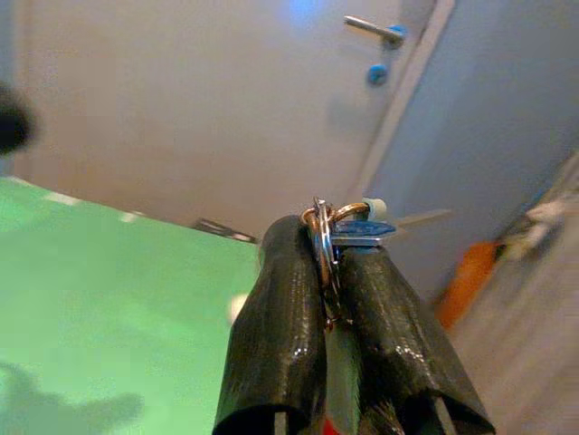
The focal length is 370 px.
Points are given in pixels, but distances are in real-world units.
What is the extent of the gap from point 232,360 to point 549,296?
0.675m

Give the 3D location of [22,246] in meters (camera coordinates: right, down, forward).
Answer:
(-0.363, 0.043, 0.497)

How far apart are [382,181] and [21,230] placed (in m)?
0.786

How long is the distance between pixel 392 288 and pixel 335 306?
1.3 cm

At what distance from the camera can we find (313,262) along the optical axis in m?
0.076

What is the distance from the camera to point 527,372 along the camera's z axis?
0.560 metres

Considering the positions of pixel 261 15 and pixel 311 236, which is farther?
pixel 261 15

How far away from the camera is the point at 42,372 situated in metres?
0.352

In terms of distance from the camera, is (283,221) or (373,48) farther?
(373,48)

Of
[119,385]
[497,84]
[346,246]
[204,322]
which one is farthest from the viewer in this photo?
[497,84]

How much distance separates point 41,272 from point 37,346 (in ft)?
0.413

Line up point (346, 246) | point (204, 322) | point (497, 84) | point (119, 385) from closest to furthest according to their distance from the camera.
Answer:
1. point (346, 246)
2. point (119, 385)
3. point (204, 322)
4. point (497, 84)

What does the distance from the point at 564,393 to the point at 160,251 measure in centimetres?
62.8

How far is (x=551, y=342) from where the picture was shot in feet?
1.772

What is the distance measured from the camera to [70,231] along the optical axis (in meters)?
0.565

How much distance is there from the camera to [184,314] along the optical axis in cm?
49.5

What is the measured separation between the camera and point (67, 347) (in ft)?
1.264

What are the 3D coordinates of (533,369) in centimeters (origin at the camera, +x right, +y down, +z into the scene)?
(37.5, 23.6, 55.4)

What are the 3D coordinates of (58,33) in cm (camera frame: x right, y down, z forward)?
(-58.1, -45.7, 92.0)

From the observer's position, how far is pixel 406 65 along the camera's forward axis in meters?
0.872

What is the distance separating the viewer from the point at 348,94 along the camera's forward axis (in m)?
0.910

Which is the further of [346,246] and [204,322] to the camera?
[204,322]

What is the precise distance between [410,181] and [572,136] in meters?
0.388
